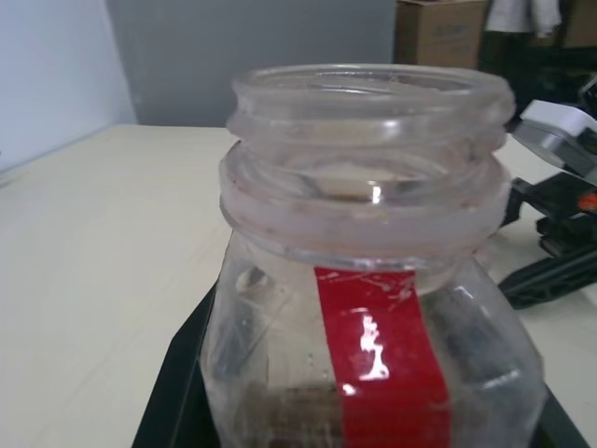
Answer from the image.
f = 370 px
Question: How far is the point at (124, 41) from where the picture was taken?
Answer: The point at (124, 41) sits about 75.3 centimeters away.

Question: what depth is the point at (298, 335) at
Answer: Somewhere near 7.9 centimeters.

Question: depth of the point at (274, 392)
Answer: 7.0 centimeters or so.

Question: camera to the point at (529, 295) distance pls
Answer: 21.8 centimeters or so.

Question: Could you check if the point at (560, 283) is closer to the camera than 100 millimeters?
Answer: no

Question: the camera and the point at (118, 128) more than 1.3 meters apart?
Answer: no

